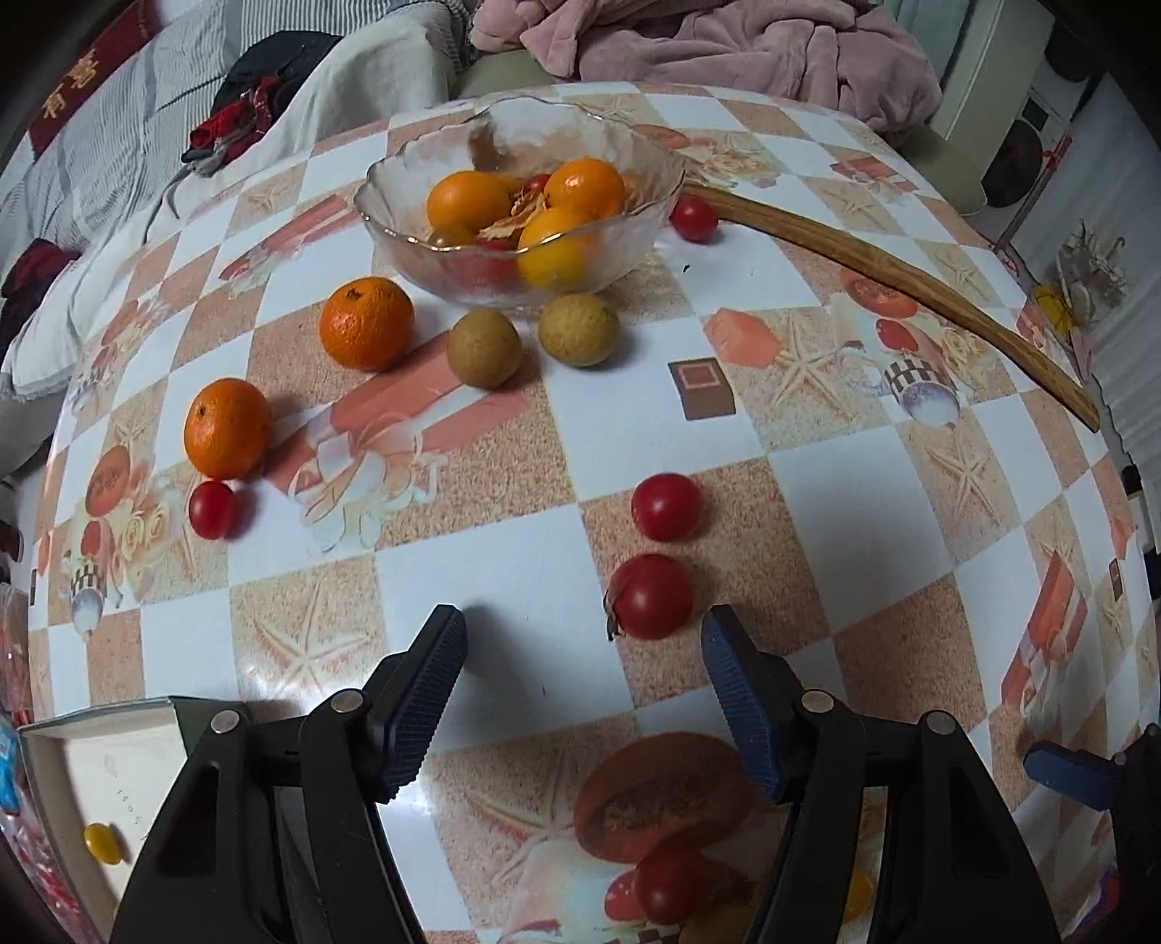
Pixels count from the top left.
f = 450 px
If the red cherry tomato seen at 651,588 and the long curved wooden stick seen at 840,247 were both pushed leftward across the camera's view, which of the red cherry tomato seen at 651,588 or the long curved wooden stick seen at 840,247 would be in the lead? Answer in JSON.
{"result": "the red cherry tomato"}
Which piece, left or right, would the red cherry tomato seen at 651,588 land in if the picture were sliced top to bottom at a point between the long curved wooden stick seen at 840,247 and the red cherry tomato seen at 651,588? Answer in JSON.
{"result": "left"}
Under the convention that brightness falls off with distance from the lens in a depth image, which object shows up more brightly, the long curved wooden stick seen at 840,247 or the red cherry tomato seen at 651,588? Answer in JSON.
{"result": "the red cherry tomato"}
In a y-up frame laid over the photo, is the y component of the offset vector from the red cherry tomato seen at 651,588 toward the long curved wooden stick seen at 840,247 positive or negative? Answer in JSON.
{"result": "positive"}
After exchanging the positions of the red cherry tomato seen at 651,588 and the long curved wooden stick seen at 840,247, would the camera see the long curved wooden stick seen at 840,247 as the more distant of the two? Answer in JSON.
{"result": "no"}
